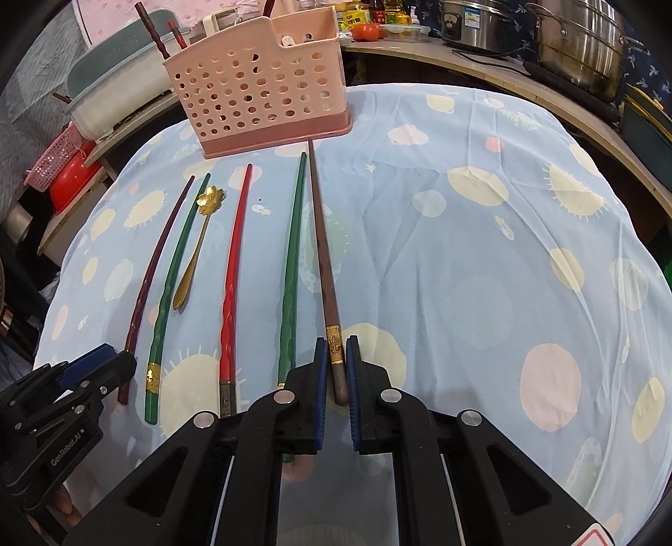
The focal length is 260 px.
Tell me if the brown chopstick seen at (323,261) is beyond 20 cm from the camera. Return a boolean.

false

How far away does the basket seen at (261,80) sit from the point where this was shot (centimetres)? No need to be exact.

I'd estimate 19 cm.

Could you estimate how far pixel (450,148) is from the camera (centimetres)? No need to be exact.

20 cm, roughly.

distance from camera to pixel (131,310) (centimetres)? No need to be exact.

About 16 cm from the camera.

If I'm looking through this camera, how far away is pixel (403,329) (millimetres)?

That's 128 mm.

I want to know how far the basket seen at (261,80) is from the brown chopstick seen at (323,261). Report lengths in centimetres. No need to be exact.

My estimate is 19 cm.

